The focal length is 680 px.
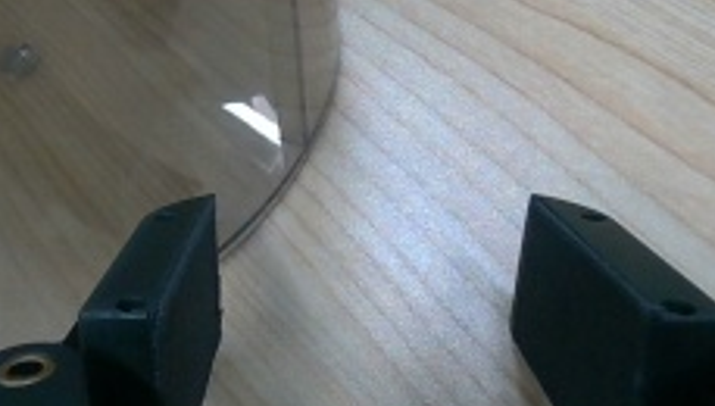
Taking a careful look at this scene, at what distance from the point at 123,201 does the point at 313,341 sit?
1.62 inches

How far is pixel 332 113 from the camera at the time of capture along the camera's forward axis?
13.7 centimetres

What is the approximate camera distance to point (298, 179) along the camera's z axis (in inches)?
5.07

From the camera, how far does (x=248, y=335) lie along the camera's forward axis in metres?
0.112

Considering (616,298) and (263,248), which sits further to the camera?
(263,248)

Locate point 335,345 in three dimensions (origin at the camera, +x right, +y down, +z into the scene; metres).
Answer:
(-0.004, 0.023, 0.111)

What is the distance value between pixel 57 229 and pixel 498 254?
3.01 inches

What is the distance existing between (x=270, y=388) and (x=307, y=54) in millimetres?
72

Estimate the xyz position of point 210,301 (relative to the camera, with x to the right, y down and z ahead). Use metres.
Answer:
(-0.020, 0.013, 0.089)

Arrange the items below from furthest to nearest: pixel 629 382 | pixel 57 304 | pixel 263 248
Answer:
pixel 263 248
pixel 57 304
pixel 629 382

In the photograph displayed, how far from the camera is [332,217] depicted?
0.124 meters

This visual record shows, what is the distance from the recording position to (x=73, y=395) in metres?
0.059

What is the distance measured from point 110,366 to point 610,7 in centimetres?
12.9

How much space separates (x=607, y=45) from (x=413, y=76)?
0.040 m

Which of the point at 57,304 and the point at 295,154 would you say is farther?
the point at 295,154

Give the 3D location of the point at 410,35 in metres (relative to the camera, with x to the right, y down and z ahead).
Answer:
(0.011, -0.036, 0.148)

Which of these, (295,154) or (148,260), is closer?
(148,260)

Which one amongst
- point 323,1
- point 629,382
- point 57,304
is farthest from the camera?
point 323,1

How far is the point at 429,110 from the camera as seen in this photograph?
5.38 inches

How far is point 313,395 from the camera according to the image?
0.348 feet

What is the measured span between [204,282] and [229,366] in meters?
0.029

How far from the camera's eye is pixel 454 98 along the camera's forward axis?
0.452 ft

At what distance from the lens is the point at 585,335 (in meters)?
0.079
